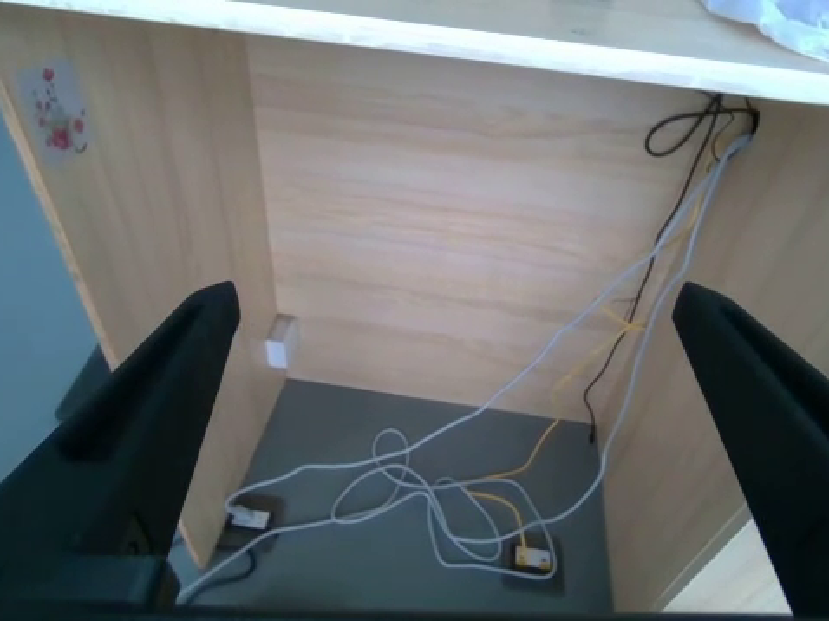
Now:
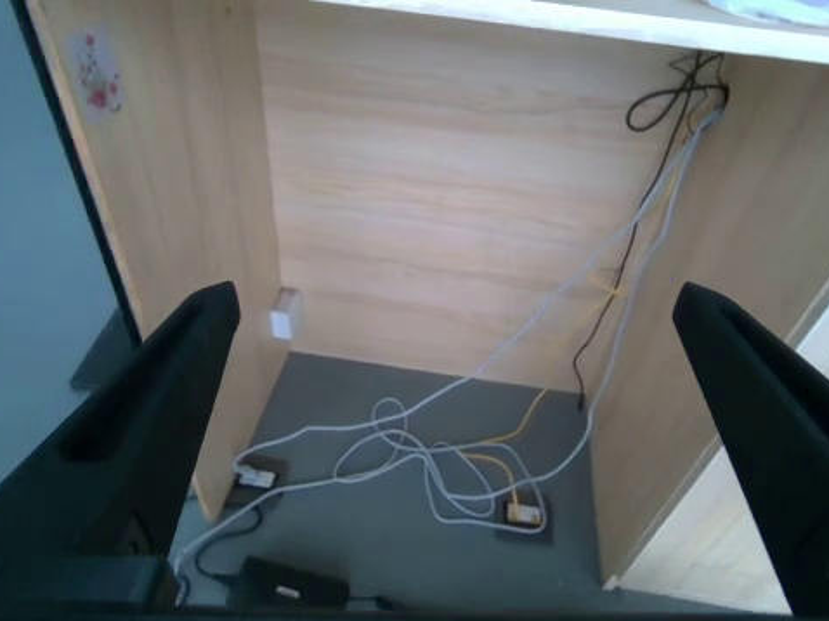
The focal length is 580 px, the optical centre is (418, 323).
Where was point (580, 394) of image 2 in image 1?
[591, 426]
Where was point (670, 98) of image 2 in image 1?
[693, 121]
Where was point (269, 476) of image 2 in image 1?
[264, 516]
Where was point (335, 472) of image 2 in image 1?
[333, 512]
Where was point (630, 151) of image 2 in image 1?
[648, 178]
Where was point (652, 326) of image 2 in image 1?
[673, 360]
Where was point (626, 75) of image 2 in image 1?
[646, 99]
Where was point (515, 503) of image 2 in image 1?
[524, 546]
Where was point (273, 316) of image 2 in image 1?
[268, 345]
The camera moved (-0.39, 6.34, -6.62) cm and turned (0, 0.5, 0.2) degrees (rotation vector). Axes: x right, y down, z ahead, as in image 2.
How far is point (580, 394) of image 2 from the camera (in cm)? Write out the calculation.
Same point in image 1: (591, 426)
Lens distortion: small
Corrected for the turn = (591, 426) rotated by (0, -0.5, -0.2) degrees = (586, 425)
Disparity in y = 425 - 394 = 31 px
Pixels from centre = 425 - 323 = 102 px
Depth = (focal length * move down - pixels from centre * move ahead) / disparity = (580 * 6.34 - 102 * (-6.62)) / 31 = (3677.2 - (-675.24)) / 31 = 4352.44 / 31 = 140.4 cm
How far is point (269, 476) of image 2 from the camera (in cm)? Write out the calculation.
Same point in image 1: (264, 516)
Lens distortion: small
Corrected for the turn = (264, 516) rotated by (0, -0.5, -0.2) degrees = (259, 517)
Disparity in y = 517 - 476 = 41 px
Pixels from centre = 517 - 323 = 194 px
Depth = (focal length * move down - pixels from centre * move ahead) / disparity = (580 * 6.34 - 194 * (-6.62)) / 41 = (3677.2 - (-1284.28)) / 41 = 4961.48 / 41 = 121.0 cm
